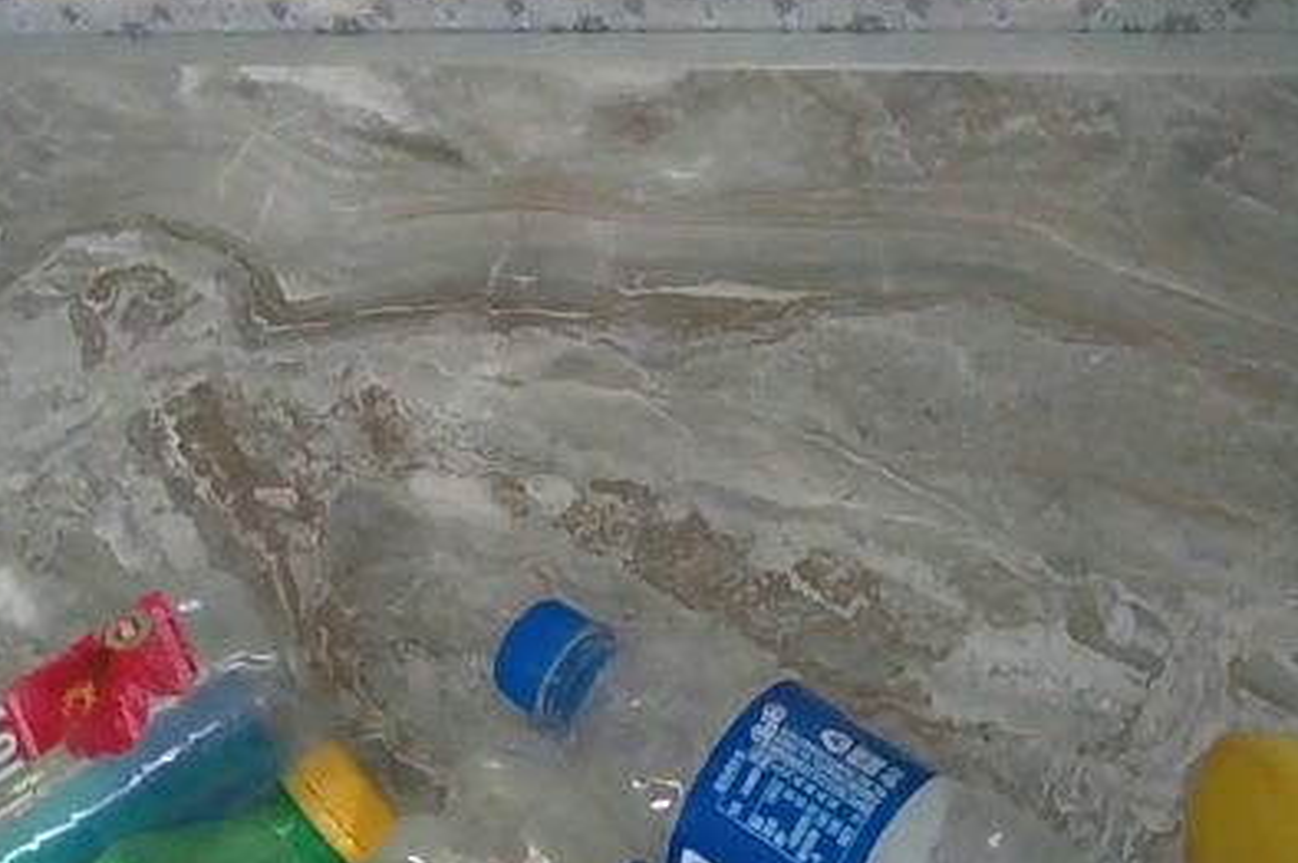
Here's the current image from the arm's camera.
(1) Suppose the image were accidentally flipped horizontally. Would the blue cap seen at (558, 650) then show up to the right or left of the yellow cap seen at (331, 788)? Format: JSON
Solution: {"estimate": "left"}
(2) Seen from the camera, does reaching the yellow cap seen at (331, 788) from its right put the hand between the blue cap seen at (558, 650) and the yellow cap seen at (331, 788)? Format: JSON
Solution: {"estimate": "yes"}
